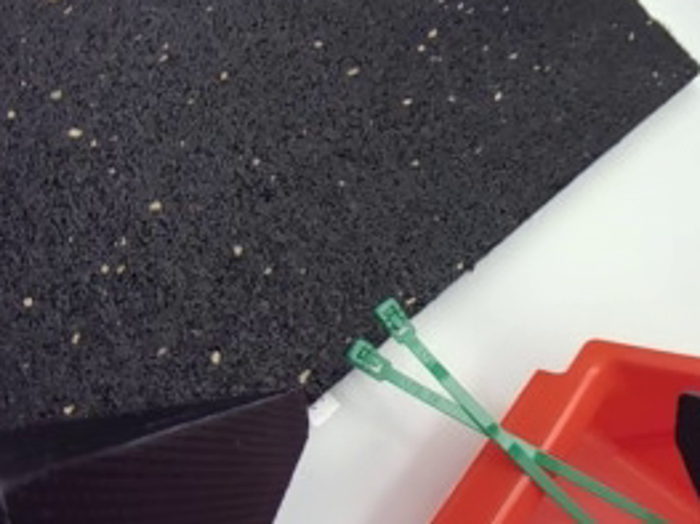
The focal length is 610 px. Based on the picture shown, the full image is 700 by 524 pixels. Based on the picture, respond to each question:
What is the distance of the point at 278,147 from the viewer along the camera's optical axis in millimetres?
277

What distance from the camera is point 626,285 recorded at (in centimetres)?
29.3

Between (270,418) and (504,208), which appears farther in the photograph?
(504,208)

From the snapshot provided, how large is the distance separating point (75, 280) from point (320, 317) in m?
0.111

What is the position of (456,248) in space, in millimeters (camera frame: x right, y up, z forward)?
(48, 6, 274)

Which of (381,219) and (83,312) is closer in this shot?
(83,312)

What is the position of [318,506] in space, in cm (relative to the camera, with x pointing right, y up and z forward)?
(-1.8, -10.4, 24.7)

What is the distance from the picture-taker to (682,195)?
0.315 meters

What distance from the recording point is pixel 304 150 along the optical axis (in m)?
0.278

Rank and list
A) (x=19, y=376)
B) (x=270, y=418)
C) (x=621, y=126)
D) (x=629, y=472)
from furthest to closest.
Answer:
(x=621, y=126) > (x=629, y=472) > (x=19, y=376) > (x=270, y=418)

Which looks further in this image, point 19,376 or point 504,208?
point 504,208

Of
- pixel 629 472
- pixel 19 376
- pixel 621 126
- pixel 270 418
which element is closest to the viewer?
pixel 270 418

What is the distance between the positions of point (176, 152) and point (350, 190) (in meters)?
0.083

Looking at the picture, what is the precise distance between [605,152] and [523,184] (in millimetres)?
57

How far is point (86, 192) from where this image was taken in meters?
0.260

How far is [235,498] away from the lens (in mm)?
83

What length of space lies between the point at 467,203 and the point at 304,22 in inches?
5.02

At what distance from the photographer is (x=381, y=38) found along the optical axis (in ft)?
0.989

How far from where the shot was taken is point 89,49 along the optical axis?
28.0cm

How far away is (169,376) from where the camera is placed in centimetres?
24.3

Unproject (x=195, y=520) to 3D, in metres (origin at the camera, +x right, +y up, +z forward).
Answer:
(-0.022, -0.033, 0.073)

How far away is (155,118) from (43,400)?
13.6 centimetres

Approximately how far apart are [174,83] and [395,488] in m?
0.213
